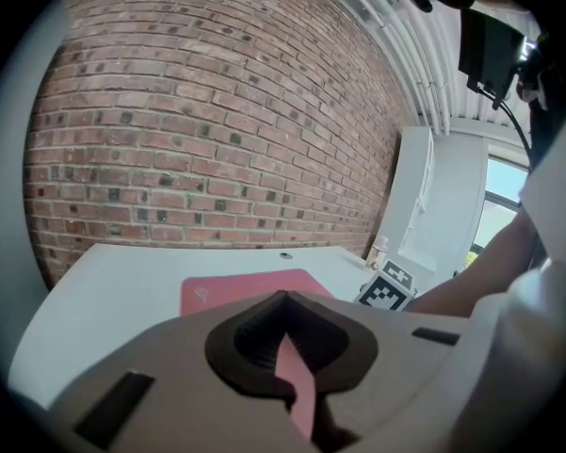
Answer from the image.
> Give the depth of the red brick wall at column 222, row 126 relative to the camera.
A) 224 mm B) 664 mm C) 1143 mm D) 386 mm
D)
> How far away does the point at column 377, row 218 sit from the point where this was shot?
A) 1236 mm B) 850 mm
A)
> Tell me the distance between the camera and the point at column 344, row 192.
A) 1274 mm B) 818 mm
B)
